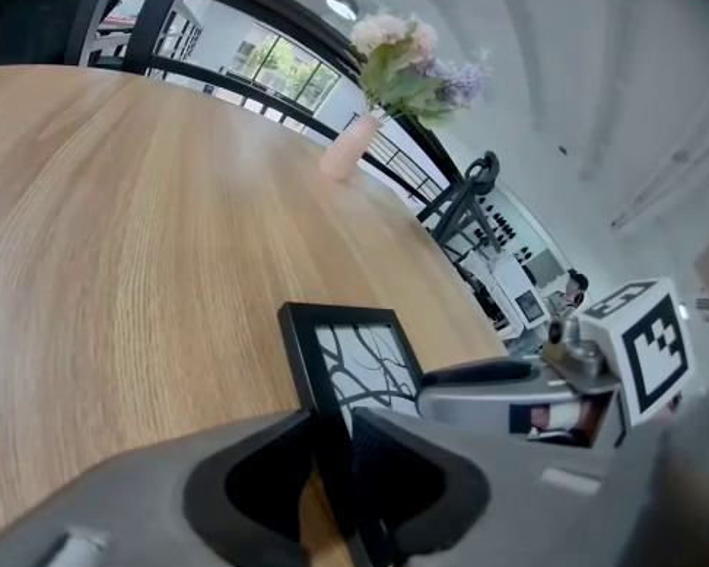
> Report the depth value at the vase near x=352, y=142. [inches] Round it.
That's 14 inches.
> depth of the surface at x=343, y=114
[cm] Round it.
589 centimetres, roughly.
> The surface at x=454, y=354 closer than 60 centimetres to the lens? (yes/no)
yes
